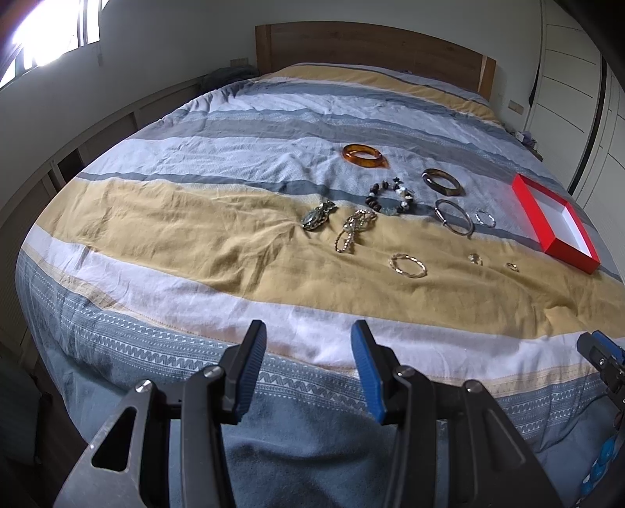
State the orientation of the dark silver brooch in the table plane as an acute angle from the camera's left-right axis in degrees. 51
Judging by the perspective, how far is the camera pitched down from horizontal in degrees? 48
